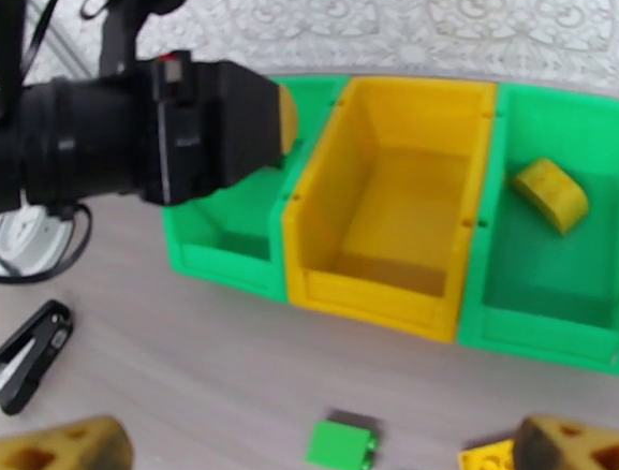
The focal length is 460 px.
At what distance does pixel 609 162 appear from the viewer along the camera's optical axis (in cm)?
28.6

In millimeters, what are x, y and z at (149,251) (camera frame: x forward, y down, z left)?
(443, 17, 165)

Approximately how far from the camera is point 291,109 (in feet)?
0.77

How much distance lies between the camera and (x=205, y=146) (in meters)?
0.20

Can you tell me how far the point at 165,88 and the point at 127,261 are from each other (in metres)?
0.32

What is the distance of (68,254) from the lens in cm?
49.4

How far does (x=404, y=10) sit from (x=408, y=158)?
162 mm

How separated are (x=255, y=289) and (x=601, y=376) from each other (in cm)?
25.7

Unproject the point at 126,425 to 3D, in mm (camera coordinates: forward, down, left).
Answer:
(347, 169, 164)

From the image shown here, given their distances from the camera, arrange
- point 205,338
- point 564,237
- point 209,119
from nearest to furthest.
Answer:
1. point 209,119
2. point 564,237
3. point 205,338

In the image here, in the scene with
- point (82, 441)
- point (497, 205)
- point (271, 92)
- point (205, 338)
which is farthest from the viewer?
point (205, 338)

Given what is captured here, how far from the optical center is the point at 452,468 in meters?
0.25

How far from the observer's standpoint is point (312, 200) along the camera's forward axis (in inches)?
12.13

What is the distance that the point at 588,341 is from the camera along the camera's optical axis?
0.720ft

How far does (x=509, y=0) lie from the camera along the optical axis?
1.118ft

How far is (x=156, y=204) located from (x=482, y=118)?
0.715ft

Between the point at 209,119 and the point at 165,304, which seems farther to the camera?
the point at 165,304

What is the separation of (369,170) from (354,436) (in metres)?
0.22

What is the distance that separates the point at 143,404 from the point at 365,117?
1.020ft

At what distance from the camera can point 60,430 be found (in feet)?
0.26

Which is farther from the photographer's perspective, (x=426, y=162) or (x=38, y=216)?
(x=38, y=216)

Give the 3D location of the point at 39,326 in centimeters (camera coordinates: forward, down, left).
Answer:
(41.3, 10.0, 29.5)

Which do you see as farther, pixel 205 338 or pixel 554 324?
pixel 205 338
